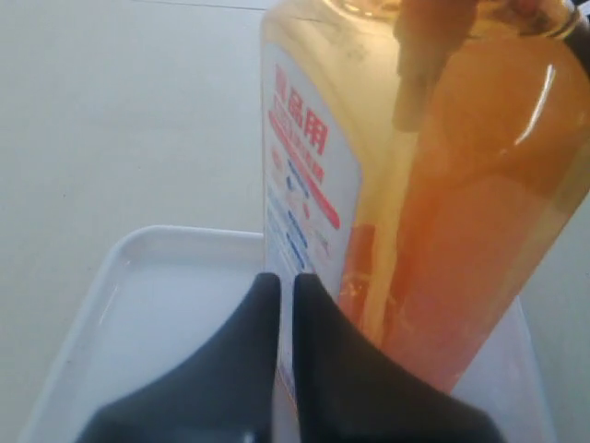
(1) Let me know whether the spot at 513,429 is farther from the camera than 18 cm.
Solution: Yes
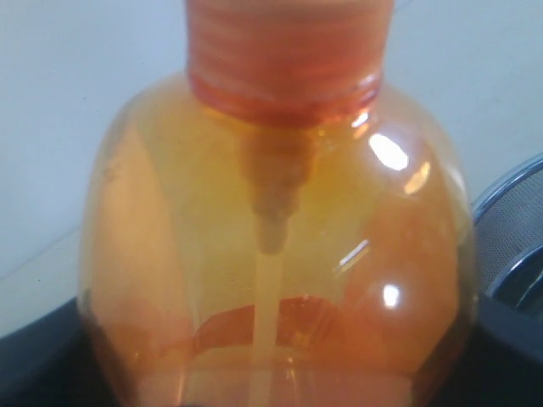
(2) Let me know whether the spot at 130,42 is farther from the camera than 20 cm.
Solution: Yes
